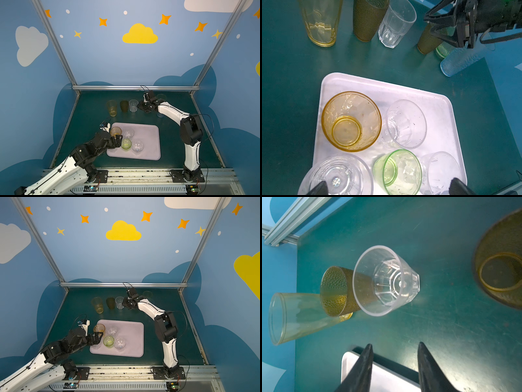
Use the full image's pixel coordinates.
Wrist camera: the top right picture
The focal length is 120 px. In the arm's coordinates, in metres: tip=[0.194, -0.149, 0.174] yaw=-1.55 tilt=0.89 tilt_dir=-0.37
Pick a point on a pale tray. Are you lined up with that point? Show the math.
Pale tray: at (438, 111)
Going straight down, the gripper lands at: (351, 170)
Offset right in the image ≈ 0.252 m
Offset up in the image ≈ 0.147 m
Image right, in the arm's axes = (cos(yaw), sin(yaw)) = (cos(-1.55), sin(-1.55)) = (0.021, -1.000)
Image up, in the arm's axes = (-sin(yaw), cos(yaw)) = (1.000, 0.021)
Move = offset right · image right + offset up · image up = 0.252 · (0.021, -1.000) + 0.147 · (1.000, 0.021) = (0.152, -0.249) m
Goal = tip + move = (0.194, -0.149) + (0.152, -0.249) = (0.346, -0.398) m
Length of the move = √(0.152² + (-0.249)²) = 0.292 m
Lined up (within 0.02 m)? 0.292 ≥ 0.02, so no
